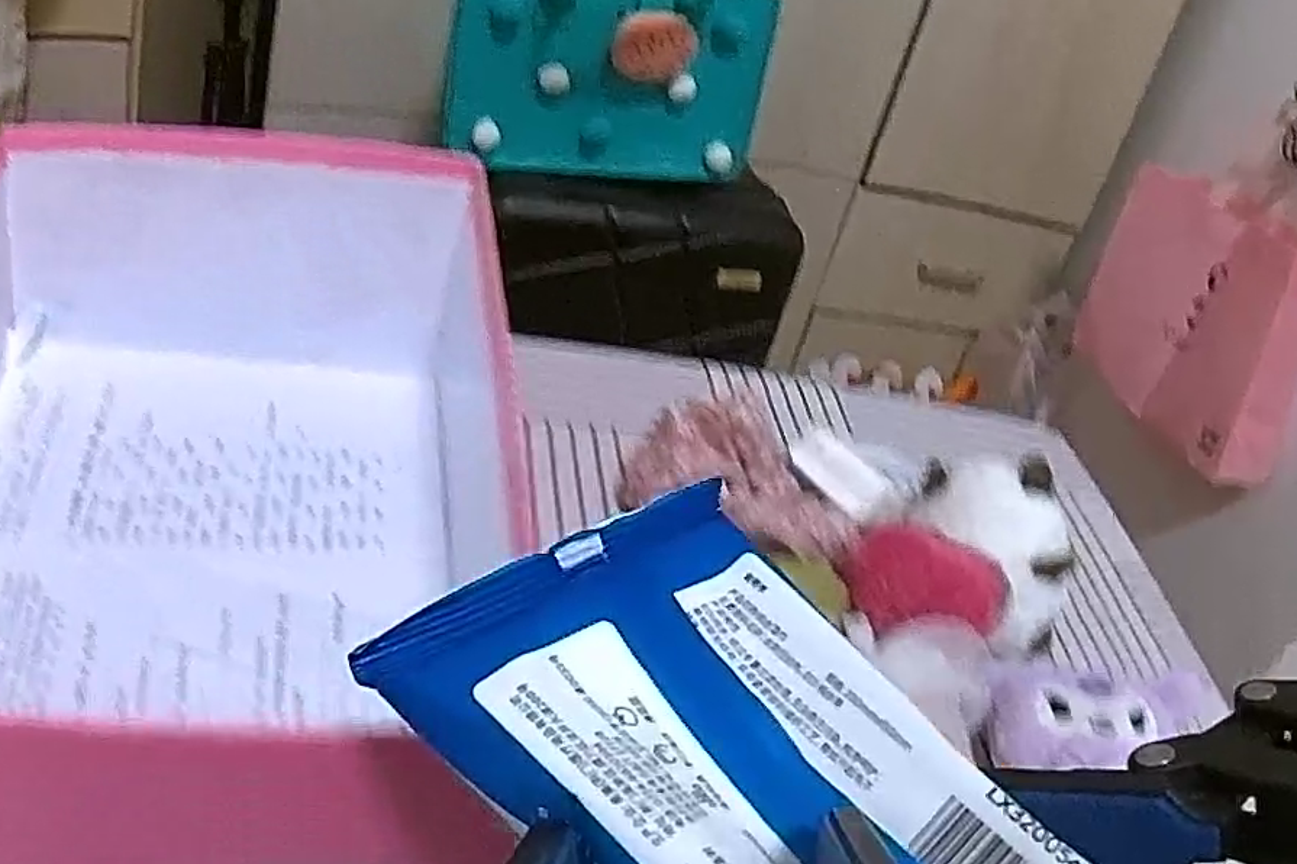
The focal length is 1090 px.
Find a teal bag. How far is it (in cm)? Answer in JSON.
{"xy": [616, 58], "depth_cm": 87.4}
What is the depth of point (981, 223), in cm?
133.1
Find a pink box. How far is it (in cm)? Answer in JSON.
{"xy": [165, 412], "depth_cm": 40.9}
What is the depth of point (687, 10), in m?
0.883
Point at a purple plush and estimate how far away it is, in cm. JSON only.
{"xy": [1051, 712], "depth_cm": 38.5}
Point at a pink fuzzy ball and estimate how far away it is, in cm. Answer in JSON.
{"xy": [906, 568], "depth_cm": 38.0}
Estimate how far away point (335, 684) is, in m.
0.340
